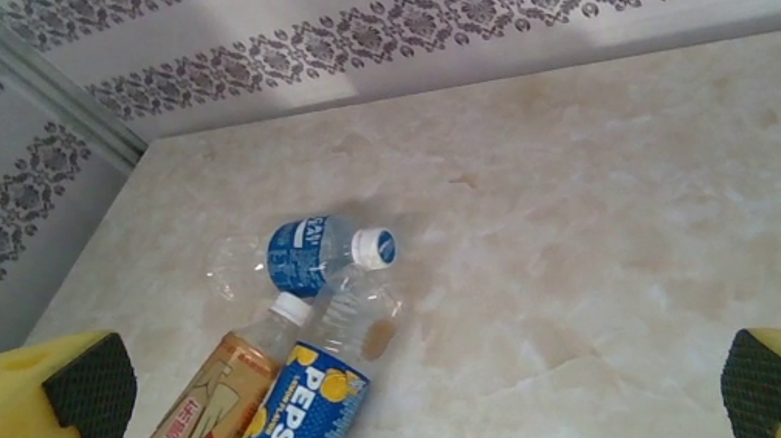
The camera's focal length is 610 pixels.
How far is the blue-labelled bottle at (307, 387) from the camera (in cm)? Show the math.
Physical span ≈ 5.4 cm
Edge pixels: (281, 373), (355, 414)
Apparent span = √((355 − 281)² + (414 − 373)²) = 85 px
Depth = focal length × physical span / apparent span = 610 × 5.4 / 85 = 38.8 cm
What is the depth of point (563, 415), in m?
0.349
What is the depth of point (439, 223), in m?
0.487
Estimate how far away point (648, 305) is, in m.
0.366
